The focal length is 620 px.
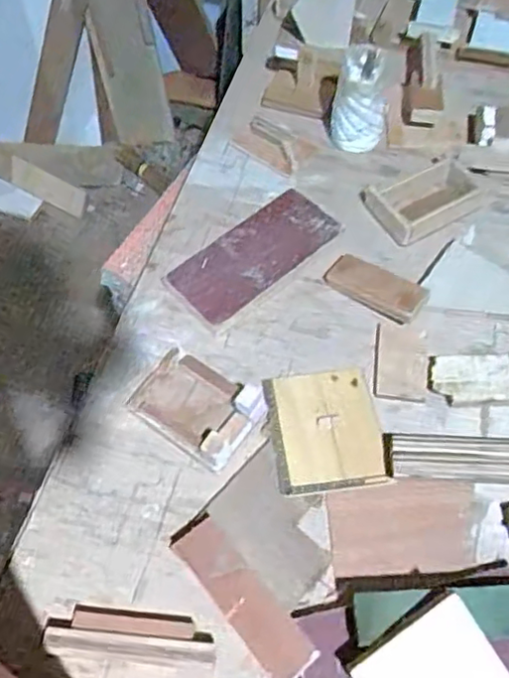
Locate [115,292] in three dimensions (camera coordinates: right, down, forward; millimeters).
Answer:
(-183, -62, 824)

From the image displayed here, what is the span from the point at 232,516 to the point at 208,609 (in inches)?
2.95

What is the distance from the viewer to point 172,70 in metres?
2.063

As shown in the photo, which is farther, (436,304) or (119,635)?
(436,304)

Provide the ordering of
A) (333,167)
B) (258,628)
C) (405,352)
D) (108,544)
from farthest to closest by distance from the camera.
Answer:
(333,167) → (405,352) → (108,544) → (258,628)

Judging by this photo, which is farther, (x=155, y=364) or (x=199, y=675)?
(x=155, y=364)

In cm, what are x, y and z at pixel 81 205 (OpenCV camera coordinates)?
(-47.5, -36.7, 171.9)

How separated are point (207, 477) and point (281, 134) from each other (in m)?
0.461

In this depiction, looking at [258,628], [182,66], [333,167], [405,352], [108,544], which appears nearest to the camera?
[258,628]

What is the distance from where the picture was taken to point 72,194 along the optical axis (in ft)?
5.637

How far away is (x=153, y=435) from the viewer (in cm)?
59.9

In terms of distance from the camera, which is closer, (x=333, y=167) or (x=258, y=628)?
(x=258, y=628)

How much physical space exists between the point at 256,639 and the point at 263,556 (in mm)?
66

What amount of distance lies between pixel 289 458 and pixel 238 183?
1.229 ft

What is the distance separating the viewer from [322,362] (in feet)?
2.096

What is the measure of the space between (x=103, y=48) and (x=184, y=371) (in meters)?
1.564

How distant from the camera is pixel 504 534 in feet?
1.766

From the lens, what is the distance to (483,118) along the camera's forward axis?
2.521 feet

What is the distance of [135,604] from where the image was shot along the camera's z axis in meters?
0.523

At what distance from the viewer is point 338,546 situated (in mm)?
536

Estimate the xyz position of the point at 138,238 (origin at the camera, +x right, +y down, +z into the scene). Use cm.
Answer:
(-15.9, -13.8, 85.7)

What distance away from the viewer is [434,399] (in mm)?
602

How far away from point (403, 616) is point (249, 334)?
0.310m
